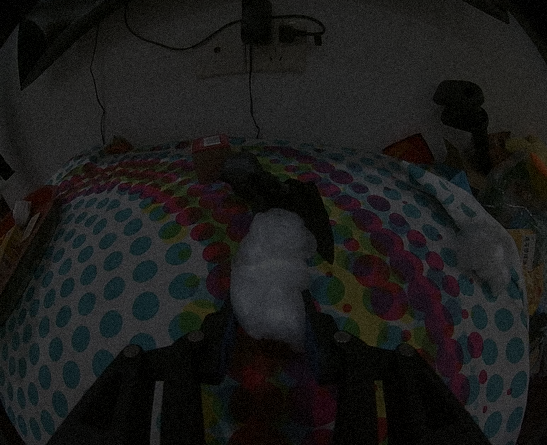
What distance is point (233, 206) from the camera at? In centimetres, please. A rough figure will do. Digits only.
22
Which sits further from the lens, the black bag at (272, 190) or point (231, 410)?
black bag at (272, 190)
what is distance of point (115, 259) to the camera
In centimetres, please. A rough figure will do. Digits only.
17
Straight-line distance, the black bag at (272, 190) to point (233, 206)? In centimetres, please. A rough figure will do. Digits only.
7
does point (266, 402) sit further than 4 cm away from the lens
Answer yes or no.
yes
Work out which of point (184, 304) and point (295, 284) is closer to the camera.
point (295, 284)
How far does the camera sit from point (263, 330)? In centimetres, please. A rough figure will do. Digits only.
9
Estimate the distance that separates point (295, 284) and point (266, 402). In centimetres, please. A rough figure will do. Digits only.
7
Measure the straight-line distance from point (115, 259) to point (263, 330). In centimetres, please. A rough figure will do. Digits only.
17
